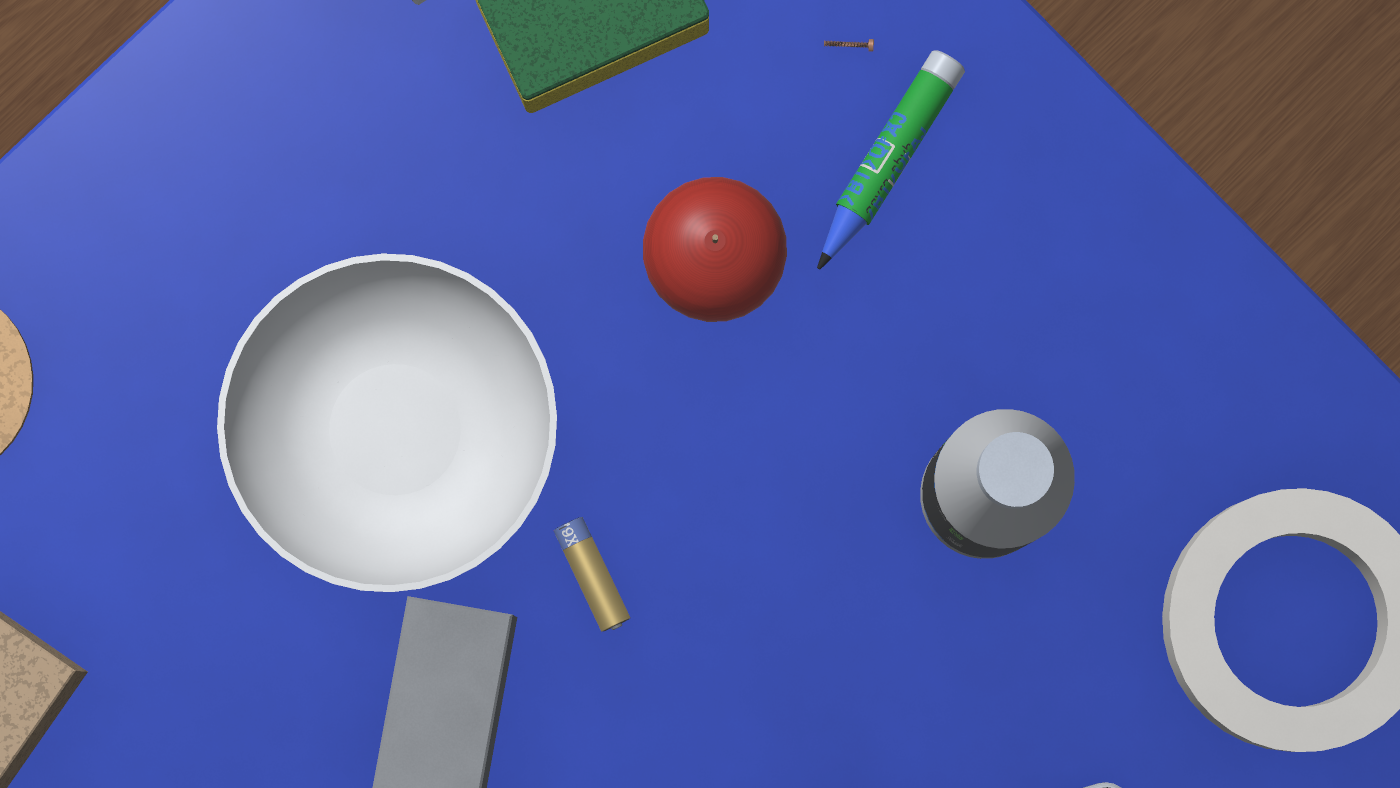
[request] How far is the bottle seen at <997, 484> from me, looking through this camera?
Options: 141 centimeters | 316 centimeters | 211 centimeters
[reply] 141 centimeters
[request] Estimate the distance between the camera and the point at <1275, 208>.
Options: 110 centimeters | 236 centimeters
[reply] 236 centimeters
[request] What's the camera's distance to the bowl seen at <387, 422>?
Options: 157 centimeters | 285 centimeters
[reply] 157 centimeters
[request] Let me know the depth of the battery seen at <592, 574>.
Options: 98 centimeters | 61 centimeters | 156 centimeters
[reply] 156 centimeters
